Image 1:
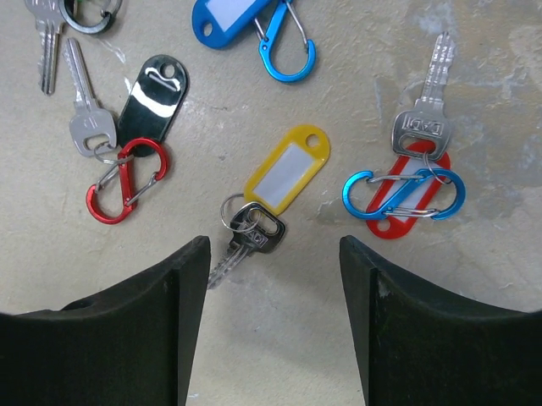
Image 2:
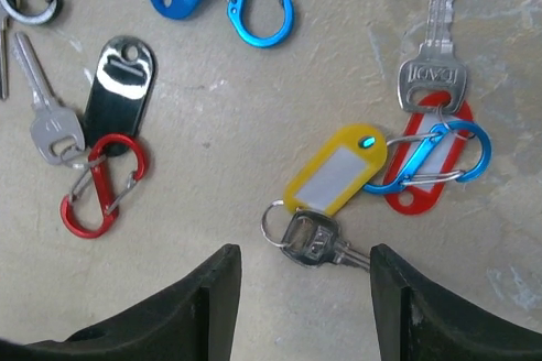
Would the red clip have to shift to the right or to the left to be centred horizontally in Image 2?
right
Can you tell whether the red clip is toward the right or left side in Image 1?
left
